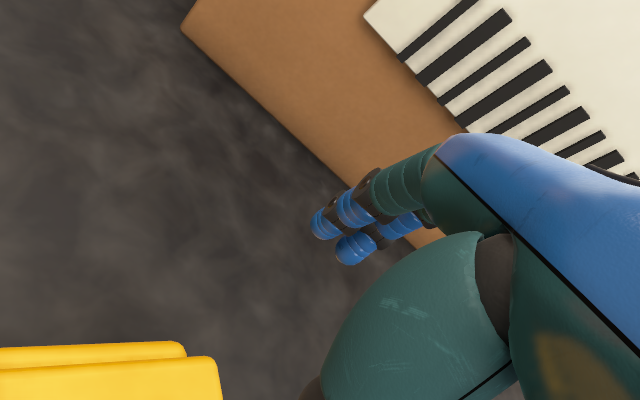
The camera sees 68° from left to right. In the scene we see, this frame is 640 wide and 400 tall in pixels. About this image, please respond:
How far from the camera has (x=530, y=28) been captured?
380 mm

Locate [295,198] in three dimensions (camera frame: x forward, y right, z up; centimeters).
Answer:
(49.0, -2.5, 0.2)

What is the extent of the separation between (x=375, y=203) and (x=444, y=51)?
0.29m

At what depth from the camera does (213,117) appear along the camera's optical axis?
465 mm

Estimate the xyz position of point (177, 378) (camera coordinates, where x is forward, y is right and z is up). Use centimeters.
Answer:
(26.2, -7.9, -9.9)

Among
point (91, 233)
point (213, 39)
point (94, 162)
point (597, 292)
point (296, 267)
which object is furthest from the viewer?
point (213, 39)

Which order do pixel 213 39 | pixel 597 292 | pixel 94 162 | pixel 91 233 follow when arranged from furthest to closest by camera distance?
pixel 213 39 > pixel 94 162 > pixel 91 233 > pixel 597 292

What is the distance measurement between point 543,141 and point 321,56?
0.22 metres

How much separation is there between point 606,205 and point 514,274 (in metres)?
0.02

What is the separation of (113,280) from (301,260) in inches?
7.02

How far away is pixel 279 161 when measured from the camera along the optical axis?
49.9 cm

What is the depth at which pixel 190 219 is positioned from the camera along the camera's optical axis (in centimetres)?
39.5

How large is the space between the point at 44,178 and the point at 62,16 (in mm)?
159

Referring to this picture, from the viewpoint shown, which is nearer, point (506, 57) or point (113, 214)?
point (113, 214)

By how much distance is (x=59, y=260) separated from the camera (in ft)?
1.03

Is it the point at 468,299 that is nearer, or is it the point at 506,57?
the point at 468,299

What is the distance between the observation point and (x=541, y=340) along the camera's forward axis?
0.07m

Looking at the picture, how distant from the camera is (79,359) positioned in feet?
0.79

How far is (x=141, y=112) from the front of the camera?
1.347 ft

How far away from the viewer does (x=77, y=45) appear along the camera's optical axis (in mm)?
398

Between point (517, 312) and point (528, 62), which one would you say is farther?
point (528, 62)

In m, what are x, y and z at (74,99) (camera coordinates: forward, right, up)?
(0.374, -0.194, 0.079)

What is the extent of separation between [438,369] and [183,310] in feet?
1.00
